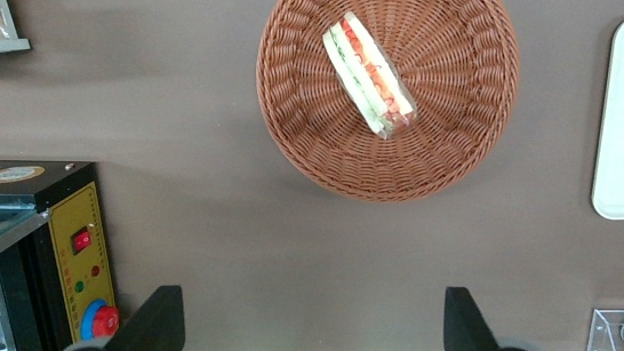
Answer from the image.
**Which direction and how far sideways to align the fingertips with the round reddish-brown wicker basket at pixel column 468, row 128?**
right: 15.7 cm

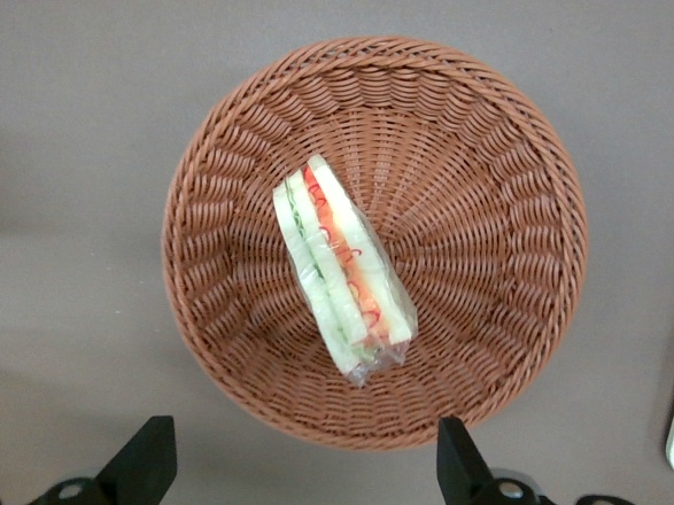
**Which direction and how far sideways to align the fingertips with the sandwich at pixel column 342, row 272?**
right: 1.3 cm

